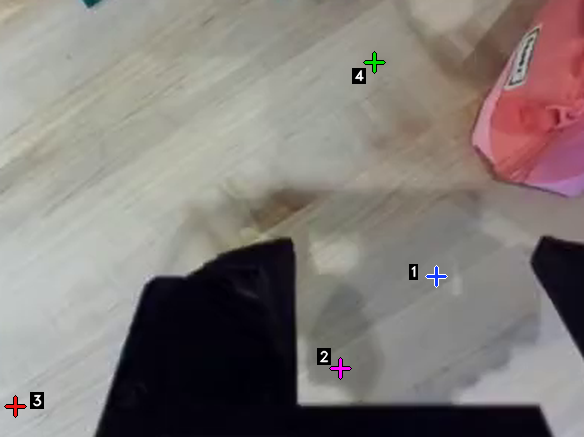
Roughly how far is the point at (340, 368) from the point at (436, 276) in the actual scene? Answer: 8.8 centimetres.
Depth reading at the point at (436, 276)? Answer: 35.6 centimetres.
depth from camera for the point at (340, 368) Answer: 35.6 centimetres.
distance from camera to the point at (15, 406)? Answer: 36.7 centimetres.
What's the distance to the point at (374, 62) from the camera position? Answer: 36.6 centimetres.
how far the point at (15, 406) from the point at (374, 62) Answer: 33.8 centimetres.
